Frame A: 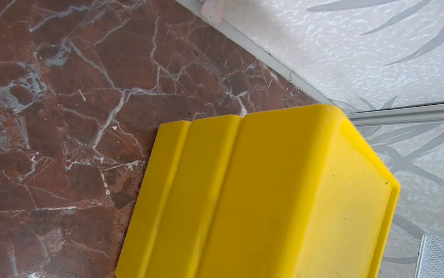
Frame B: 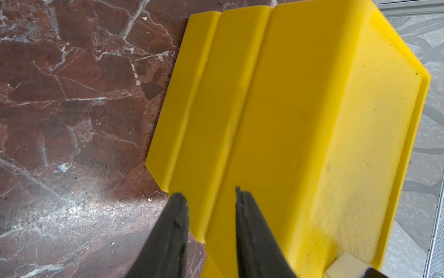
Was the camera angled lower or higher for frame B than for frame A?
lower
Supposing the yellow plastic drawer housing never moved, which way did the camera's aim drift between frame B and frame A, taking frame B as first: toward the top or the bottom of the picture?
the top
